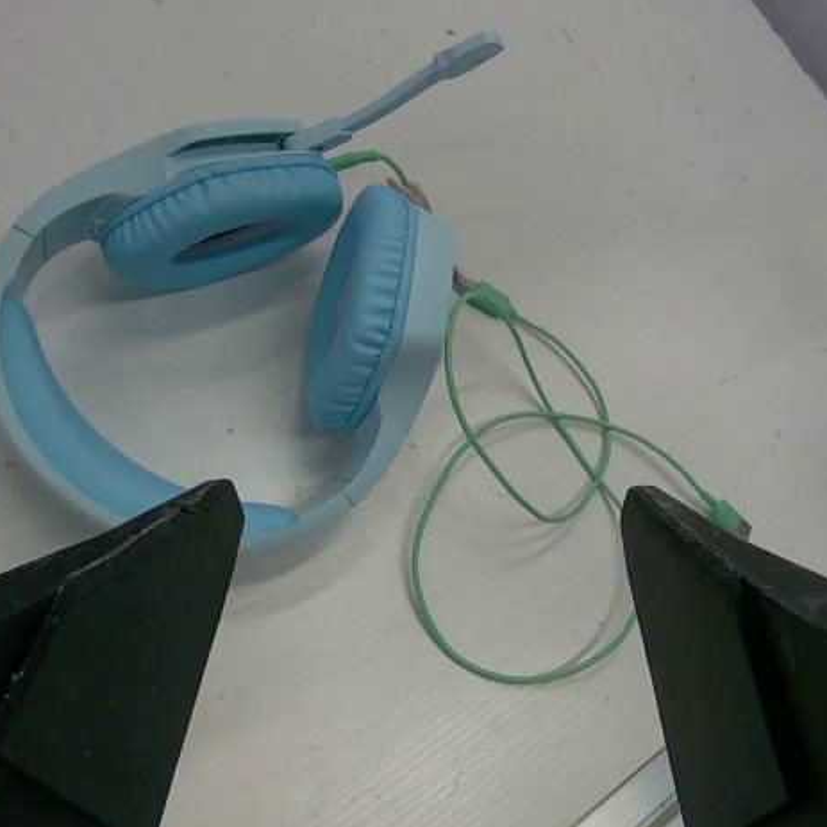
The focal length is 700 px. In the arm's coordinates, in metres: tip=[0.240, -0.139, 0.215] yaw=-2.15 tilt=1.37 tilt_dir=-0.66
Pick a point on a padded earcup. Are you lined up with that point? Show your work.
Padded earcup: at (225, 218)
Spot straight below the gripper: (282, 645)
Offset right in the image ≈ -0.055 m
Offset up in the image ≈ 0.160 m
Image right, in the arm's axes = (cos(yaw), sin(yaw)) = (cos(-2.15), sin(-2.15)) = (-0.547, -0.837)
Image up, in the arm's axes = (-sin(yaw), cos(yaw)) = (0.837, -0.547)
Move = offset right * image right + offset up * image up = -0.055 * (-0.547, -0.837) + 0.160 * (0.837, -0.547) = (0.164, -0.041) m
Goal = tip + move = (0.240, -0.139) + (0.164, -0.041) = (0.404, -0.180) m
Distance to move = sqrt(0.164^2 + (-0.041)^2) = 0.169 m
Lined up (within 0.02 m)? 0.169 >= 0.02, so no
